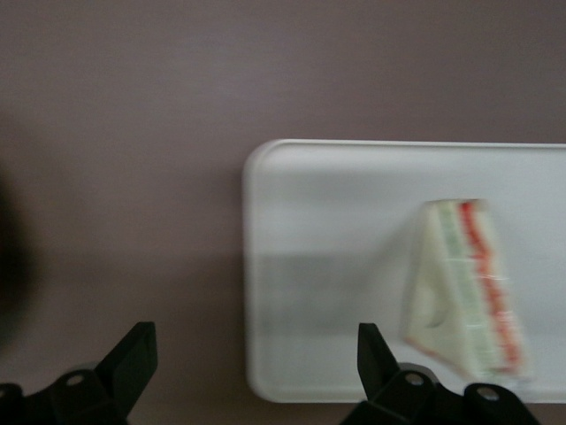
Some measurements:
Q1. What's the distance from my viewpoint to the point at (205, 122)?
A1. 11.5 inches

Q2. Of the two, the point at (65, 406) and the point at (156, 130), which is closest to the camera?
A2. The point at (65, 406)

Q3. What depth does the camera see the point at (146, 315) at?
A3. 13.4 inches

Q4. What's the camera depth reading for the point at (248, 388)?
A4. 14.3 inches

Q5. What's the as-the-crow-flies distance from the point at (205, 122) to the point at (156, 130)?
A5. 1.7 inches

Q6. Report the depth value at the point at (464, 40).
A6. 10.9 inches

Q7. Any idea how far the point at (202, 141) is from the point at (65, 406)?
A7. 9.3 inches

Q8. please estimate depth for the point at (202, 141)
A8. 11.7 inches

